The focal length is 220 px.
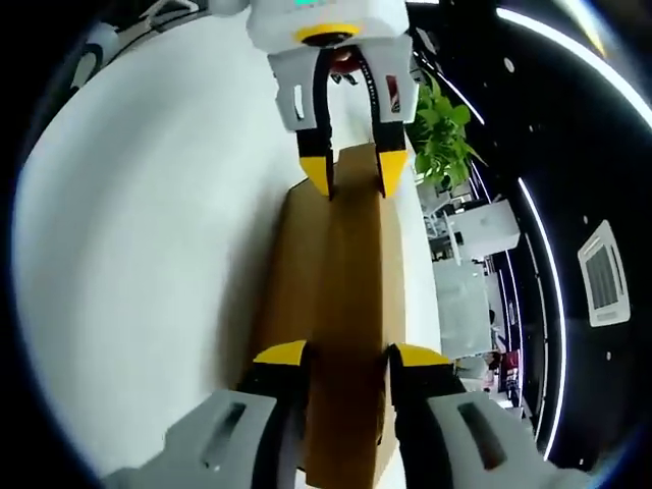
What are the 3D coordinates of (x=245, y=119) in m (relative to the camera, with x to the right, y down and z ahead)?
(-0.131, -0.174, 0.230)

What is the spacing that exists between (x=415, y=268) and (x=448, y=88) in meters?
5.747

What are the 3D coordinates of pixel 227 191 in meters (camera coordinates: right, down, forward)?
(-0.119, -0.060, 0.195)

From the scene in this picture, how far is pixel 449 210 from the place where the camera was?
5013 mm

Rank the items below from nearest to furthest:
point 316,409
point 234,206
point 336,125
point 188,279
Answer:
1. point 316,409
2. point 188,279
3. point 234,206
4. point 336,125

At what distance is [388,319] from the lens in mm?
122

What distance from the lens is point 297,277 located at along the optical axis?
151 millimetres

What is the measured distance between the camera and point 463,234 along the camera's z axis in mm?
4711

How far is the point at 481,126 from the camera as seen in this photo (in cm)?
357.6

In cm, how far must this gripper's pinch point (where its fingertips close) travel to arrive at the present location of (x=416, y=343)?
48.4

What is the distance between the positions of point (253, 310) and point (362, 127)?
2.141 feet

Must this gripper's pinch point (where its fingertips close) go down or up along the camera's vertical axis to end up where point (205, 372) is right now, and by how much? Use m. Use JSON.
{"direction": "down", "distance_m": 0.046}

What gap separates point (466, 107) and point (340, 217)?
1.795ft

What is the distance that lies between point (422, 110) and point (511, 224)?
5.308 m

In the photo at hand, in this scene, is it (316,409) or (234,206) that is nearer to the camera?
(316,409)

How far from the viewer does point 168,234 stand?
13.5 centimetres

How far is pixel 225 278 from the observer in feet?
0.569

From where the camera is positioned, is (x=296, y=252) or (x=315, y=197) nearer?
(x=296, y=252)

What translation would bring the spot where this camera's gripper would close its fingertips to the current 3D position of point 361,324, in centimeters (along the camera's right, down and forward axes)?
(-0.1, -1.4, -1.5)

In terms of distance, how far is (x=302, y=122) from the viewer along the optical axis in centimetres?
13.3

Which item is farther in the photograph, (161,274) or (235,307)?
(235,307)

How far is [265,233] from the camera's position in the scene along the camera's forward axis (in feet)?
0.739

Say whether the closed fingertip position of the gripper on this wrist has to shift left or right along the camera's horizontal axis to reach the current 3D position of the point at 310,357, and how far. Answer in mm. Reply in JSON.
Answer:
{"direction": "left", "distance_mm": 29}

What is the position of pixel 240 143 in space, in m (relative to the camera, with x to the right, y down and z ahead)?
(-0.124, -0.130, 0.219)

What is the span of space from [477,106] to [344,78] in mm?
4577

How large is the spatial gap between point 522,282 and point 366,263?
6.113 metres

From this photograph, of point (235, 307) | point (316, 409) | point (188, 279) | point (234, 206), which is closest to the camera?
point (316, 409)
